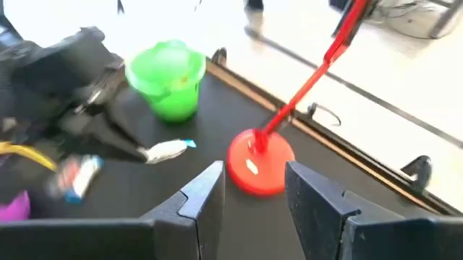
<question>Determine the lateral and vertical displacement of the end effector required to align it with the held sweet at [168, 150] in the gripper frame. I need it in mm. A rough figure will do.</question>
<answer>left: 90 mm and down: 61 mm</answer>
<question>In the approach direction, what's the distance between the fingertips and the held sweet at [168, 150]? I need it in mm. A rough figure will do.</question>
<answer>150 mm</answer>
